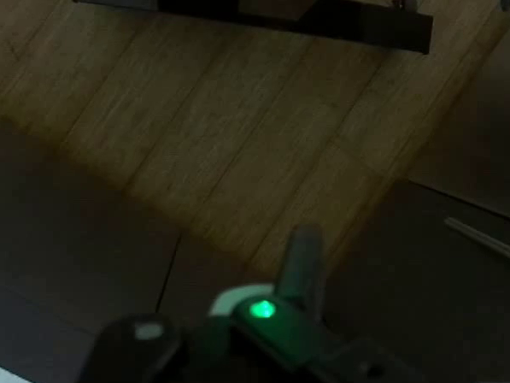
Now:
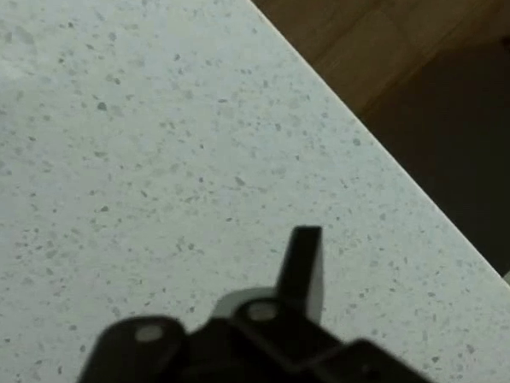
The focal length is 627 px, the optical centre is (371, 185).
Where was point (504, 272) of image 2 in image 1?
out of view
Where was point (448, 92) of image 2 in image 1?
[411, 259]
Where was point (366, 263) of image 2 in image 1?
out of view
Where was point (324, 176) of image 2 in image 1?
out of view
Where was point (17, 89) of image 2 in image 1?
out of view
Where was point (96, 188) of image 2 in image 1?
out of view
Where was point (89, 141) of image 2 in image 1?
out of view
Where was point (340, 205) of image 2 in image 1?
out of view
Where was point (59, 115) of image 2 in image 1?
out of view
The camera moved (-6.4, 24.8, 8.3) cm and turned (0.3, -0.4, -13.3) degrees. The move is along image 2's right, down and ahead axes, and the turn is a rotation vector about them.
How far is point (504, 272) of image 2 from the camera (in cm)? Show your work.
In image 1: out of view, so can't triangulate
Estimated depth ≈ 35.7 cm
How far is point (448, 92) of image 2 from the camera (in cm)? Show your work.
In image 1: (411, 259)
Lens distortion: small
With the camera's turn undone = (411, 259) rotated by (-0.3, 0.4, 13.3) degrees = (397, 270)
Shift in y = 270 - 92 = 178 px
Pixels from centre = 270 - 185 = 85 px
Depth = (focal length · move down - pixels from centre · move ahead) / shift = (627 · 24.8 - 85 · 8.3) / 178 = (15549.6 - 705.5) / 178 = 14844.1 / 178 = 83.4 cm
